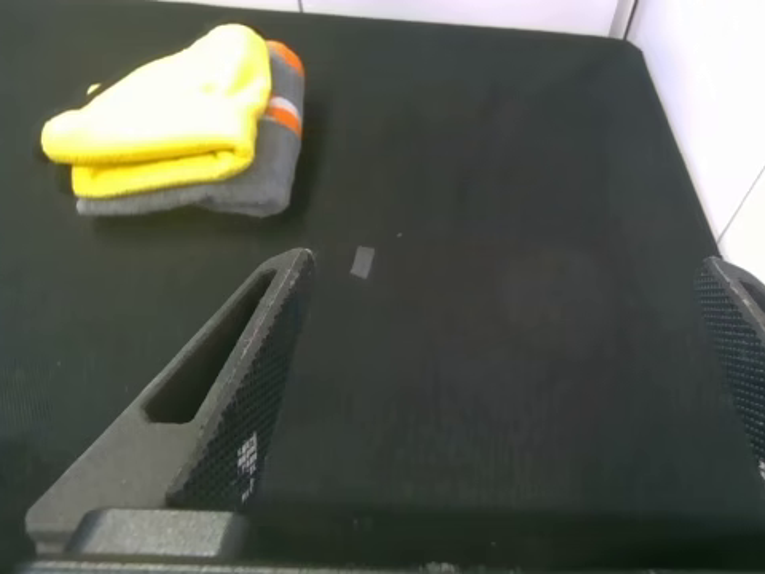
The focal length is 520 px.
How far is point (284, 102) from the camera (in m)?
0.449
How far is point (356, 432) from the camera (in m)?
0.309
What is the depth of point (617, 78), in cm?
61.5
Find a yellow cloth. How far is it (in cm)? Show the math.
Position in the image: (161, 134)
Endpoints: (72, 181), (270, 78)
Apparent size = sqrt((270 - 72)^2 + (181 - 78)^2) = 223 px
True size ≈ 17.0 cm
Distance from the camera = focal length * true size / apparent size = 520 * 17.0 / 223 = 39.6 cm
